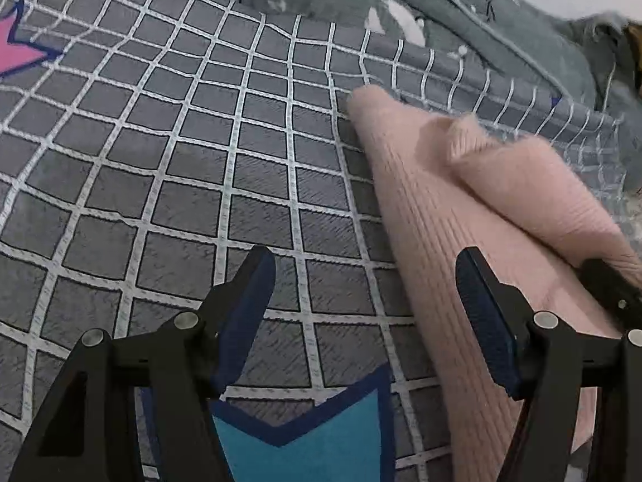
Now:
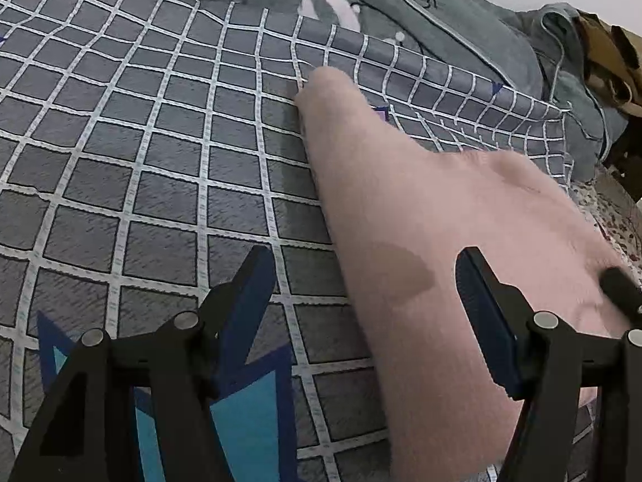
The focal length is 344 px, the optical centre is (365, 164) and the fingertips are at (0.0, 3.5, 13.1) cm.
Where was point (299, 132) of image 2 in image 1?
[366, 149]
